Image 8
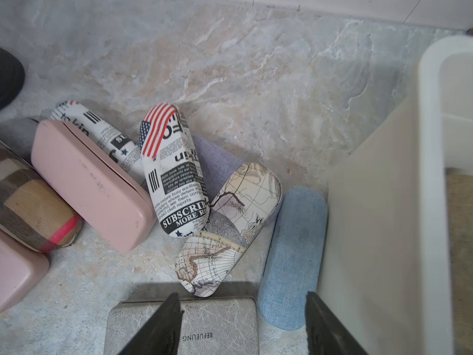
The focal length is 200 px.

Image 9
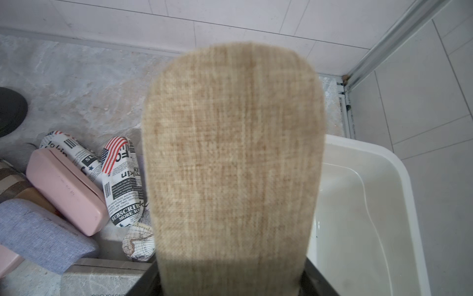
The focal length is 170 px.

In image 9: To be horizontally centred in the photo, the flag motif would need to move right.
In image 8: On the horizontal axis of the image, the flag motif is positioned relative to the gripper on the left.
